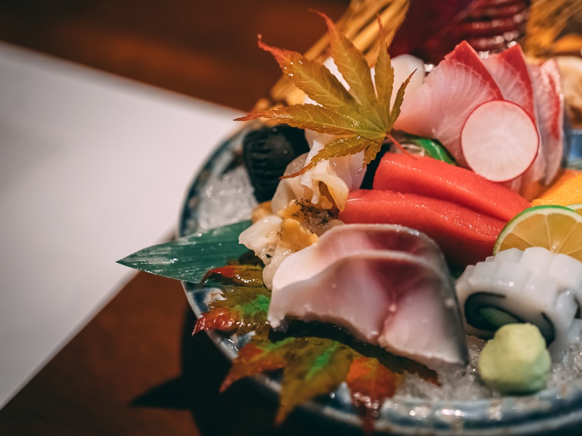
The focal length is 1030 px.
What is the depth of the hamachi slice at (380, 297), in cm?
33.5
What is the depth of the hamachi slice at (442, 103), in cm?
39.2
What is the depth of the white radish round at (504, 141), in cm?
37.9
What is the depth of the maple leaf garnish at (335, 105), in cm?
36.8
